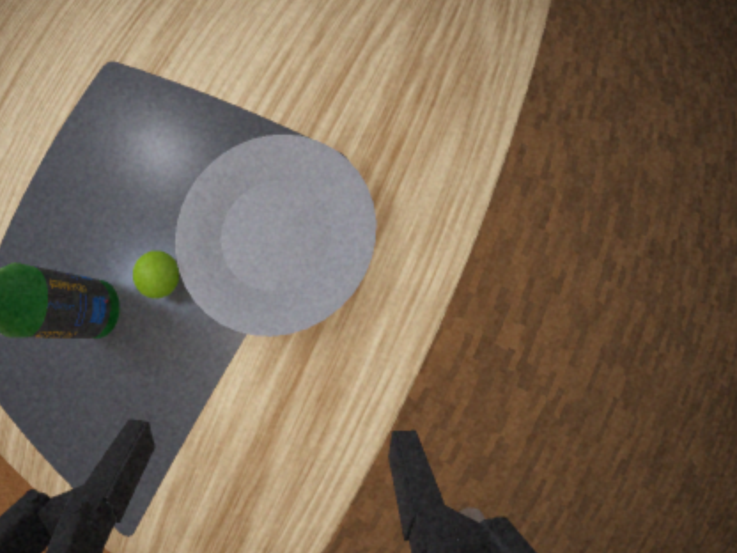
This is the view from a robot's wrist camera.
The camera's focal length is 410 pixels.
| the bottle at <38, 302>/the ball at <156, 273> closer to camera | the bottle |
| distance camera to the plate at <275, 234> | 34.1 cm |
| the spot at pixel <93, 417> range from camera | 32.9 cm |
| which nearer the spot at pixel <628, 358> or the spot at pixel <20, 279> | the spot at pixel <20, 279> |
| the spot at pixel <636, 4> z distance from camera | 112.6 cm |
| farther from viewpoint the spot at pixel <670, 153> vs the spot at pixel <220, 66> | the spot at pixel <670, 153> |
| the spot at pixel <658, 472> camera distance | 89.9 cm |
